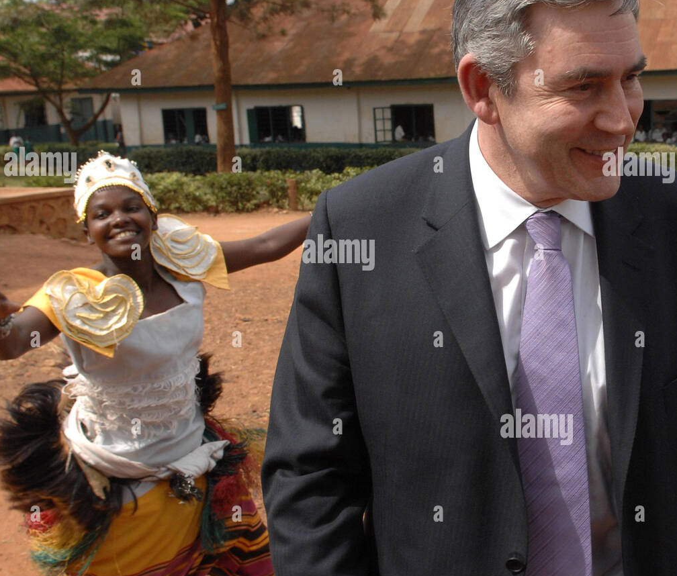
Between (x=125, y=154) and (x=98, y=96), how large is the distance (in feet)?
45.2

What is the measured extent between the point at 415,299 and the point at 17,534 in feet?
12.3

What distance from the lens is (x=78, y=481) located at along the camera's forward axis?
10.6 ft

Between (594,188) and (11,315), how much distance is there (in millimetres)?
1897

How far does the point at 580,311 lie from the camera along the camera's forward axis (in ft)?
5.94

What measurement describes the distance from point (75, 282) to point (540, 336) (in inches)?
74.2

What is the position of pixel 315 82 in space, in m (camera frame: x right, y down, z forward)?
(-0.65, -5.76, 25.40)

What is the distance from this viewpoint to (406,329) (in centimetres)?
178

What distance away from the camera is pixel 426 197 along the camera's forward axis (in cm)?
188

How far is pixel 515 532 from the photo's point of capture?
5.66ft

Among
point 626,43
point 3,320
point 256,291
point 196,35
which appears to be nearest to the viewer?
point 626,43

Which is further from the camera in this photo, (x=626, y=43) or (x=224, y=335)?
(x=224, y=335)

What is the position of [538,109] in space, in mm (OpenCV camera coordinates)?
(368, -329, 1666)

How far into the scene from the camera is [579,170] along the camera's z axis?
66.0 inches

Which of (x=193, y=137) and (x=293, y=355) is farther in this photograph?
(x=193, y=137)

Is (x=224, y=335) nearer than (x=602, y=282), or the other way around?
(x=602, y=282)

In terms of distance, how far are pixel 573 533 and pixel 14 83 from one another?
4198cm

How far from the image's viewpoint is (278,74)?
2605 centimetres

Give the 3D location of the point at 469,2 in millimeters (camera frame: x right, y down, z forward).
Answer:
(253, -553, 1752)

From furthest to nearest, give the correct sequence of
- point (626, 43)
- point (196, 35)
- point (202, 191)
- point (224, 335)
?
point (196, 35)
point (202, 191)
point (224, 335)
point (626, 43)

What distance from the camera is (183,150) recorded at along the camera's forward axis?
2620 centimetres

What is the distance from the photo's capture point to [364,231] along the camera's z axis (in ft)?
6.17

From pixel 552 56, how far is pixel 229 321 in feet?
23.4
